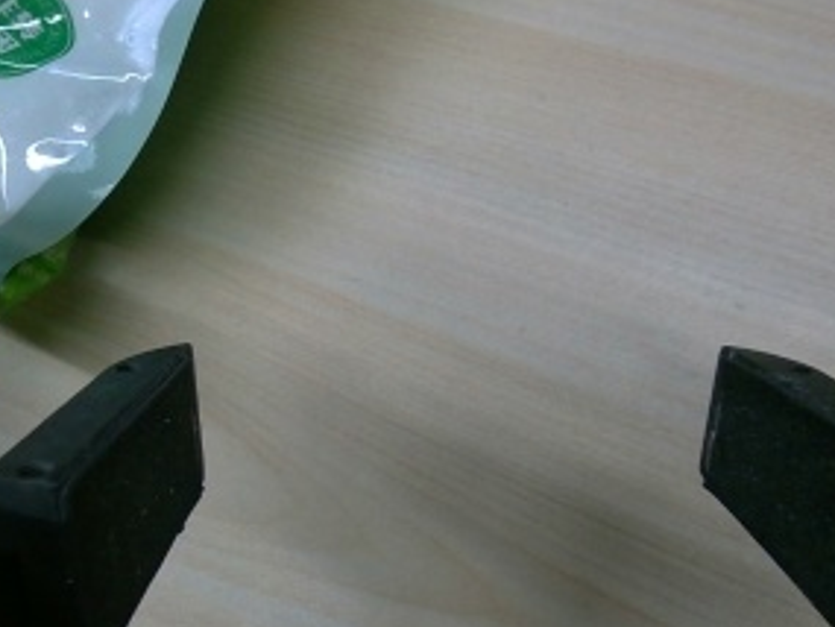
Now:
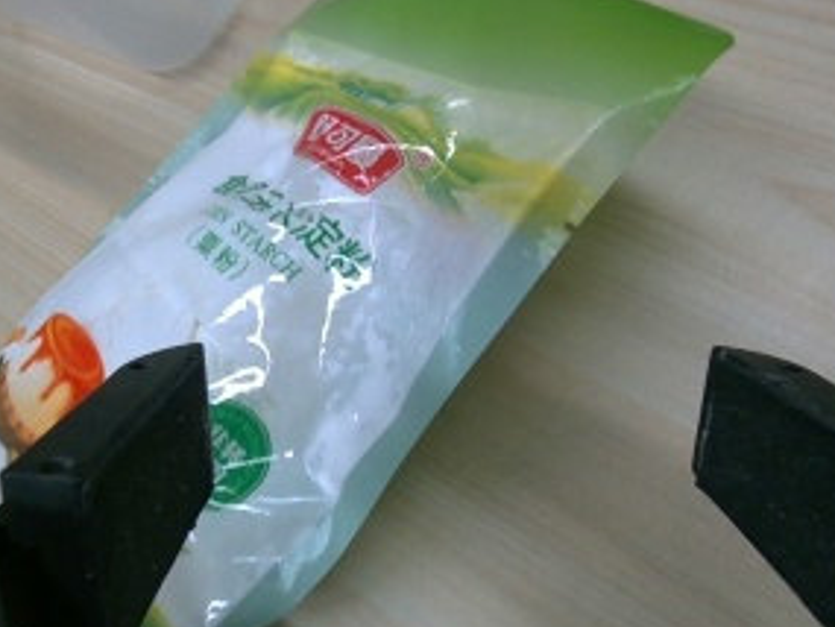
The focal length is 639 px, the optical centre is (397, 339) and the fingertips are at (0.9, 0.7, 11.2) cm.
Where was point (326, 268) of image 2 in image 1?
out of view
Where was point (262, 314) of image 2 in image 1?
out of view
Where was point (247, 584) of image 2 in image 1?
[51, 166]
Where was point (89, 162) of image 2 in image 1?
out of view
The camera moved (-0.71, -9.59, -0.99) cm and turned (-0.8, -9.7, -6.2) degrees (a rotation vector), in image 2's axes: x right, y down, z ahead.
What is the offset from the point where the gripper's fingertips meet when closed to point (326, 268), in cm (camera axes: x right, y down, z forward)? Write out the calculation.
Same point in image 1: out of view, so can't triangulate
Depth by eye ≈ 15.5 cm
Right of the camera = (x − centre x) × depth ÷ focal length = (326 − 397) × 15.5 ÷ 639 = -1.7 cm
Down from the camera = (y − centre y) × depth ÷ focal length = (268 − 339) × 15.5 ÷ 639 = -1.7 cm
Offset = (right, down, depth) − fingertips = (-1.7, -1.7, 15.5) − (0.9, 0.7, 11.2) = (-2.6, -2.4, 4.3) cm
Between the fingers? no
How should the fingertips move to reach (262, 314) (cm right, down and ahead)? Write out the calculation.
Same point in image 1: out of view, so can't triangulate
Depth by eye ≈ 15.3 cm
Right of the camera = (x − centre x) × depth ÷ focal length = (262 − 397) × 15.3 ÷ 639 = -3.2 cm
Down from the camera = (y − centre y) × depth ÷ focal length = (314 − 339) × 15.3 ÷ 639 = -0.6 cm
Offset = (right, down, depth) − fingertips = (-3.2, -0.6, 15.3) − (0.9, 0.7, 11.2) = (-4.1, -1.3, 4.1) cm
Between the fingers? no
